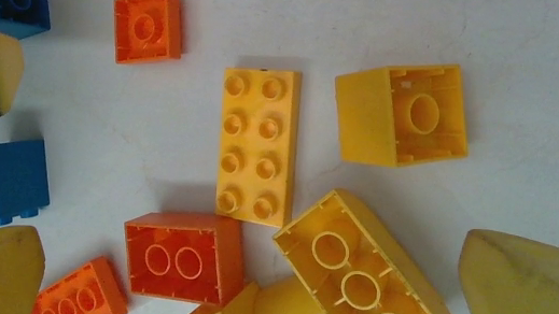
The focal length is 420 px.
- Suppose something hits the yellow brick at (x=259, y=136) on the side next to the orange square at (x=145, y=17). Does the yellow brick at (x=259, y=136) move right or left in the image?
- right
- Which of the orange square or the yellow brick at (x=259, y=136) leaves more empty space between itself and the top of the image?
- the yellow brick
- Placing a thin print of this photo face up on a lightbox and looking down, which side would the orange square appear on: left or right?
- left
